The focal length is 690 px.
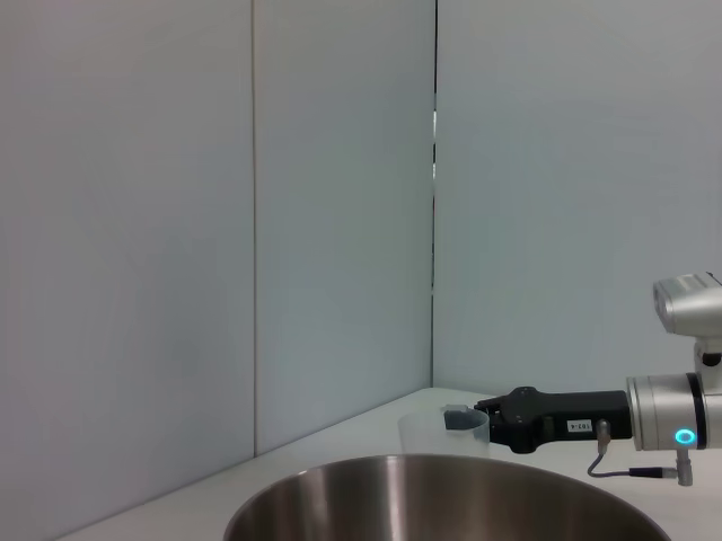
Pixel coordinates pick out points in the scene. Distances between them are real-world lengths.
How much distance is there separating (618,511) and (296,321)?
0.443m

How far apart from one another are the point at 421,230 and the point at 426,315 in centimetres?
12.8

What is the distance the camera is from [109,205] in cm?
55.6

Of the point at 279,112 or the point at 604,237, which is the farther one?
the point at 604,237

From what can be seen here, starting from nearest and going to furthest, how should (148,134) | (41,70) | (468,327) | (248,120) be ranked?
(41,70)
(148,134)
(248,120)
(468,327)

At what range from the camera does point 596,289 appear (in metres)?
0.913

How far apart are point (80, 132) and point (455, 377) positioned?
0.667m

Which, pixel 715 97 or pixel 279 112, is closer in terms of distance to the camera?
pixel 279 112

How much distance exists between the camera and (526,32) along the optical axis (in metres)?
0.948

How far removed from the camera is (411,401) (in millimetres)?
940

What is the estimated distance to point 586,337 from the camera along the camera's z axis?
923 mm

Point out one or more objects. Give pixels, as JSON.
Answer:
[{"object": "translucent grain cup", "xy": [442, 428]}]

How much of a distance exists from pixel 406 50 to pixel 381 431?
51.4 centimetres

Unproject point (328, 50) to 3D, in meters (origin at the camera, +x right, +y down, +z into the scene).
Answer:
(-0.029, -0.260, 0.802)

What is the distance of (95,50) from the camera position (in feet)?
1.780

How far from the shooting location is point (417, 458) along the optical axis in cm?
44.8

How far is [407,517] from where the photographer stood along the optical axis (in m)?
0.438

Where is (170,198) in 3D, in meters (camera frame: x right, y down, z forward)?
(-0.161, -0.066, 0.610)
